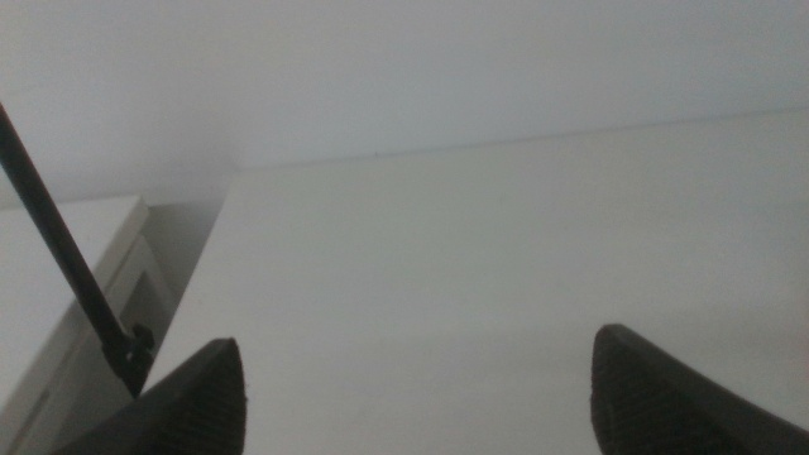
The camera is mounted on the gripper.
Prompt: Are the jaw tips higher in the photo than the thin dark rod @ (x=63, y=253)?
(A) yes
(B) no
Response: (B) no

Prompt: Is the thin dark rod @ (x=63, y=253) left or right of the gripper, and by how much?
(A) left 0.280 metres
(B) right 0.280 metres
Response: (A) left 0.280 metres

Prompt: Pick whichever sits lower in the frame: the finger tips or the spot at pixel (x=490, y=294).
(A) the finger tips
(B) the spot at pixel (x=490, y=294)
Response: (A) the finger tips

